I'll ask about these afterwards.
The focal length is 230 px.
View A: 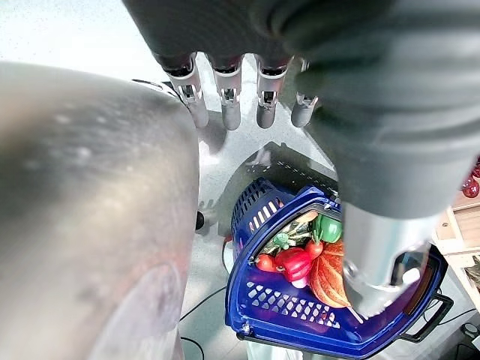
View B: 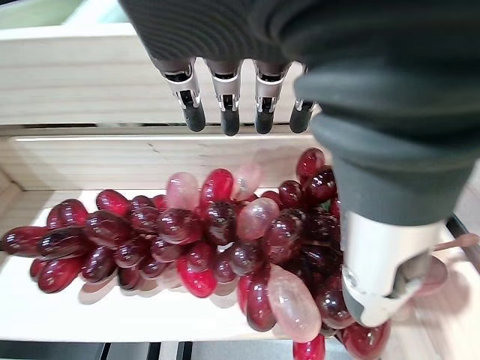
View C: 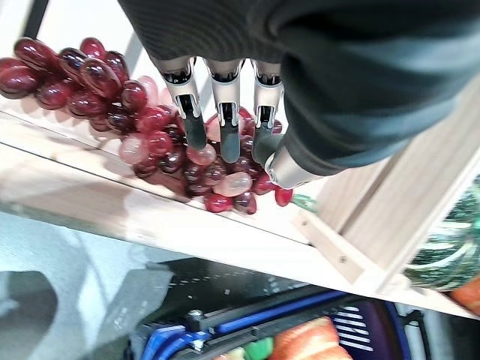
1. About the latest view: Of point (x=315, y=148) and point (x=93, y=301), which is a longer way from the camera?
point (x=93, y=301)
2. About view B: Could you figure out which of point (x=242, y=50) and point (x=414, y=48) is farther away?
point (x=242, y=50)
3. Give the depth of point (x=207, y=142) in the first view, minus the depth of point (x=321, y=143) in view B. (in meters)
0.603
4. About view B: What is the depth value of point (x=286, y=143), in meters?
0.216
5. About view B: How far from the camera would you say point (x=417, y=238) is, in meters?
0.061
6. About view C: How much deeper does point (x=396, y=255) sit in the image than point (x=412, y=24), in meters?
0.198
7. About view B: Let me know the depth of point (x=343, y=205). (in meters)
0.069
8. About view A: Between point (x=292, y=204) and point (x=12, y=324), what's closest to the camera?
point (x=12, y=324)
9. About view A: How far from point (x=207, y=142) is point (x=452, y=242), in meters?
0.565
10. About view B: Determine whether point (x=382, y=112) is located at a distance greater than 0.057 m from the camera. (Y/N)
N
